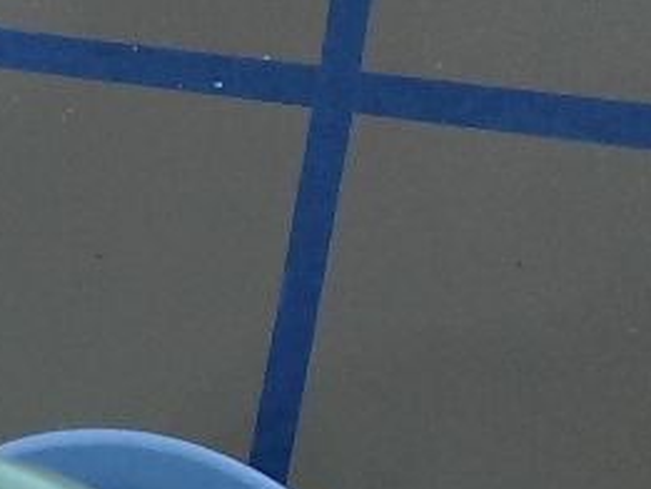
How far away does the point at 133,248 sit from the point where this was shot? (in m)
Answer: 0.280
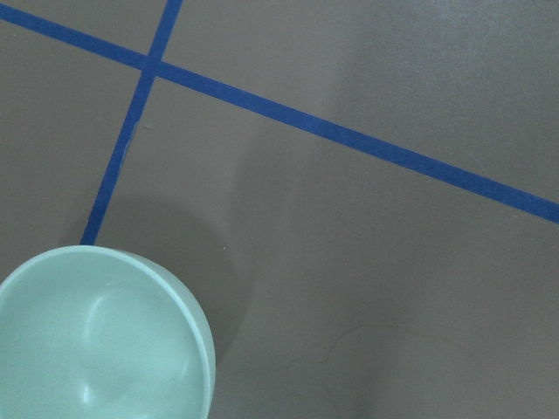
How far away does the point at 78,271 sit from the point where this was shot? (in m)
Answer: 0.231
